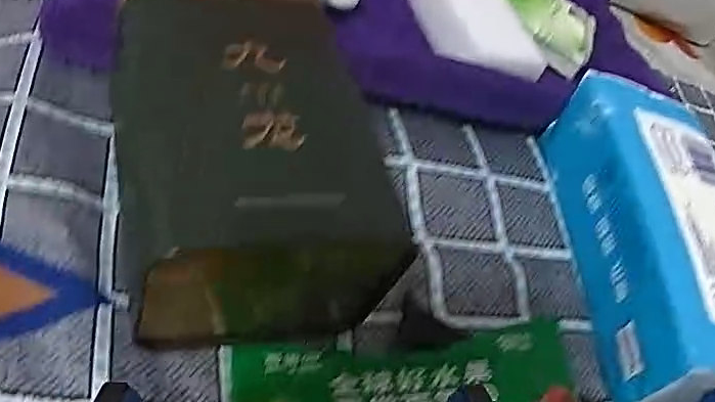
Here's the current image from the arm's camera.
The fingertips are 69mm off the table.
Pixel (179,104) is 59mm above the table.
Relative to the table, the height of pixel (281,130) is 60mm.
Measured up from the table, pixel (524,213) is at 0mm.
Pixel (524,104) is 23mm above the table.
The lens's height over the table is 192mm.
